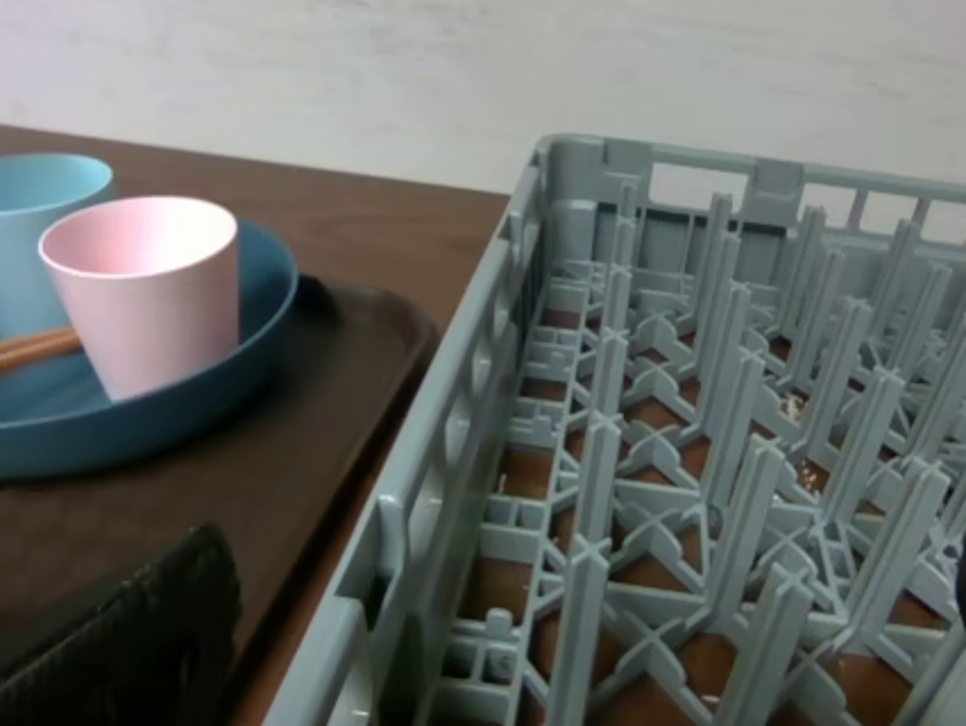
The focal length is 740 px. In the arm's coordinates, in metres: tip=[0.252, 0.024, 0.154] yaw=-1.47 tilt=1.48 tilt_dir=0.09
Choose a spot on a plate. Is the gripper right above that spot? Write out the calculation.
Plate: at (26, 427)
Where the gripper would land: below the image
Error right in the image ≈ -0.197 m
Error up in the image ≈ 0.146 m
Image right, in the arm's axes = (cos(yaw), sin(yaw)) = (cos(-1.47), sin(-1.47)) = (0.101, -0.995)
Image up, in the arm's axes = (-sin(yaw), cos(yaw)) = (0.995, 0.101)
Move = error right * image right + error up * image up = -0.197 * (0.101, -0.995) + 0.146 * (0.995, 0.101) = (0.125, 0.211) m
Target = tip + move = (0.252, 0.024) + (0.125, 0.211) = (0.377, 0.235) m
Length of the move = sqrt(0.125^2 + 0.211^2) = 0.245 m
Lined up (within 0.02 m)? 0.245 >= 0.02, so no
